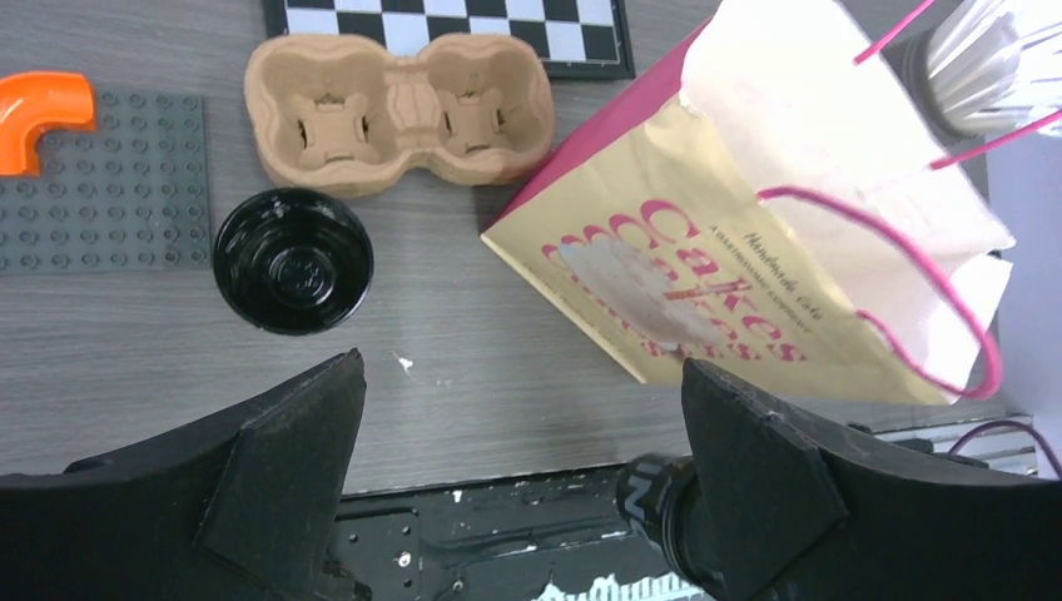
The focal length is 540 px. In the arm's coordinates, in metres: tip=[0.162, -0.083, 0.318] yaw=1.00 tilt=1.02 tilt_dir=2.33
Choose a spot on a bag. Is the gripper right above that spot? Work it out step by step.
Bag: at (750, 231)
Going straight down, the gripper lands at: (388, 362)
Error right in the picture ≈ 0.131 m
Error up in the picture ≈ 0.061 m
Picture right, in the arm's axes = (cos(yaw), sin(yaw)) = (cos(1.00), sin(1.00)) = (0.540, 0.841)
Picture up, in the arm's axes = (-sin(yaw), cos(yaw)) = (-0.841, 0.540)
Move = error right * picture right + error up * picture up = 0.131 * (0.540, 0.841) + 0.061 * (-0.841, 0.540) = (0.019, 0.143) m
Target = tip + move = (0.162, -0.083) + (0.019, 0.143) = (0.181, 0.060) m
Distance to move = sqrt(0.019^2 + 0.143^2) = 0.144 m
Lined up (within 0.02 m)? 0.144 >= 0.02, so no
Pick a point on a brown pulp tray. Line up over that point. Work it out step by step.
Brown pulp tray: at (363, 113)
Going straight down, the gripper lands at: (388, 362)
Error right in the picture ≈ -0.030 m
Error up in the picture ≈ 0.187 m
Picture right, in the arm's axes = (cos(yaw), sin(yaw)) = (cos(1.00), sin(1.00)) = (0.540, 0.841)
Picture up, in the arm's axes = (-sin(yaw), cos(yaw)) = (-0.841, 0.540)
Move = error right * picture right + error up * picture up = -0.030 * (0.540, 0.841) + 0.187 * (-0.841, 0.540) = (-0.173, 0.076) m
Target = tip + move = (0.162, -0.083) + (-0.173, 0.076) = (-0.011, -0.007) m
Distance to move = sqrt((-0.173)^2 + 0.076^2) = 0.189 m
Already lined up (within 0.02 m)? 0.189 >= 0.02, so no
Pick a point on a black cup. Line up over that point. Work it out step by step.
Black cup: at (293, 247)
Going straight down, the gripper lands at: (388, 362)
Error right in the picture ≈ -0.074 m
Error up in the picture ≈ 0.083 m
Picture right, in the arm's axes = (cos(yaw), sin(yaw)) = (cos(1.00), sin(1.00)) = (0.540, 0.841)
Picture up, in the arm's axes = (-sin(yaw), cos(yaw)) = (-0.841, 0.540)
Move = error right * picture right + error up * picture up = -0.074 * (0.540, 0.841) + 0.083 * (-0.841, 0.540) = (-0.110, -0.017) m
Target = tip + move = (0.162, -0.083) + (-0.110, -0.017) = (0.052, -0.100) m
Distance to move = sqrt((-0.110)^2 + (-0.017)^2) = 0.111 m
Already lined up (within 0.02 m)? 0.111 >= 0.02, so no
